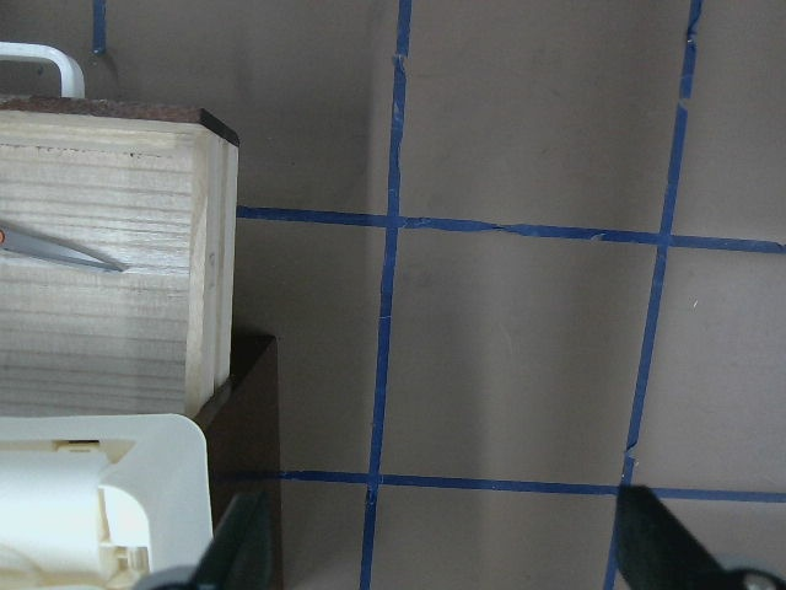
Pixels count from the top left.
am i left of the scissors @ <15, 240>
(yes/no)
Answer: no
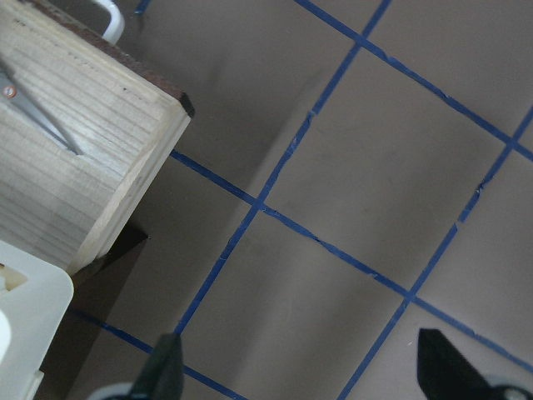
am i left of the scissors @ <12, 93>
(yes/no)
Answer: no
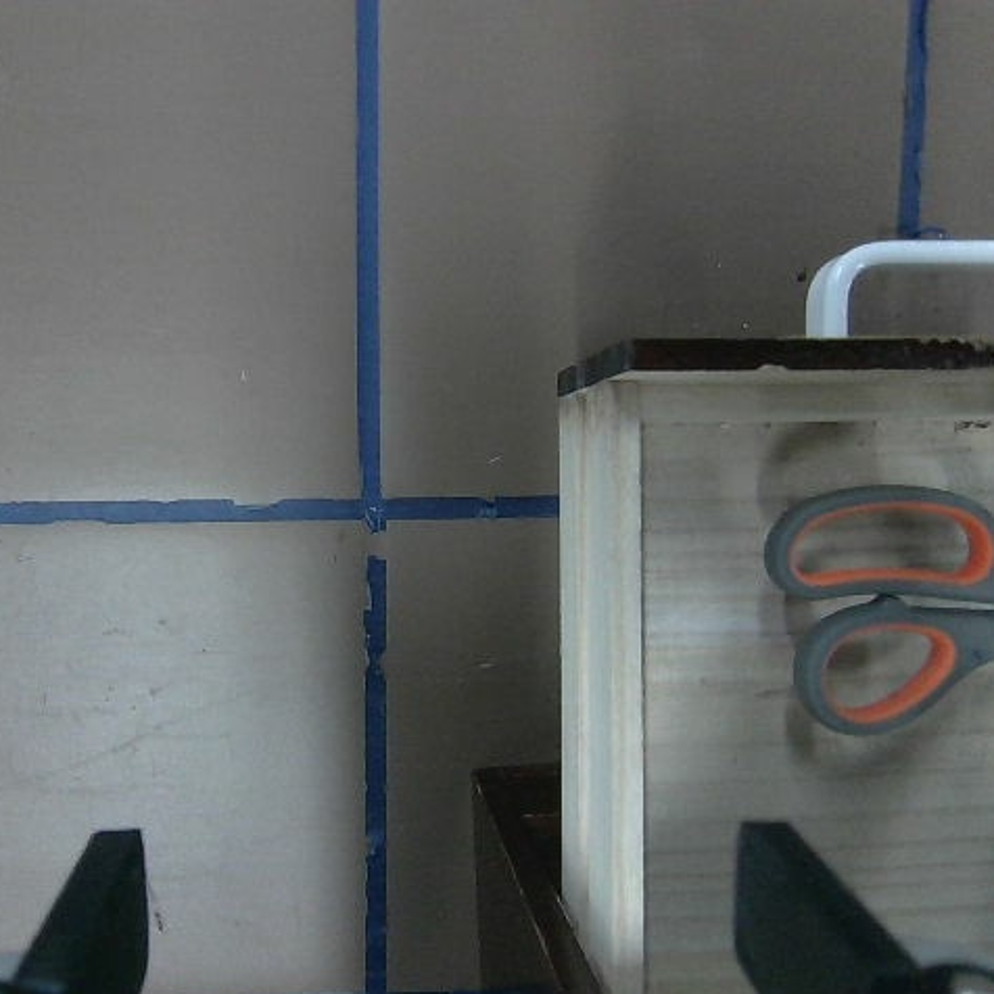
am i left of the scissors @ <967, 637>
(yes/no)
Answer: yes
